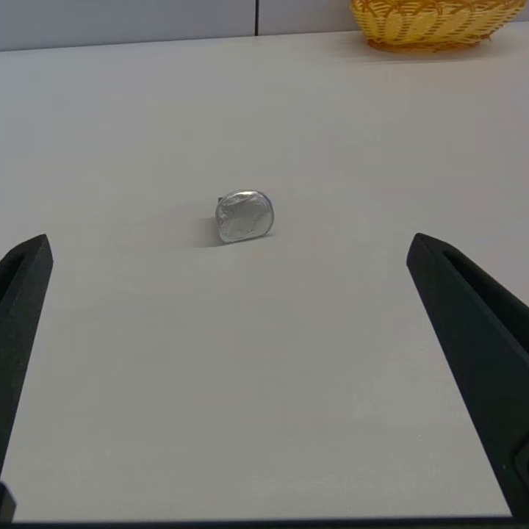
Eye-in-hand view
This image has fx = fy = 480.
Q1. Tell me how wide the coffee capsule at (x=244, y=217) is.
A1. 3.5 cm

